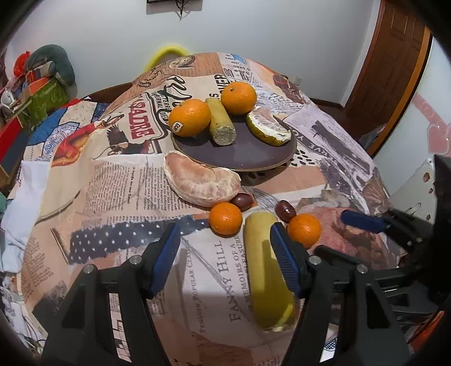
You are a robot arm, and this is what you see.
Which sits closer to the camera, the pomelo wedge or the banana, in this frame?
banana
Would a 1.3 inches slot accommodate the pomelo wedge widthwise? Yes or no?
No
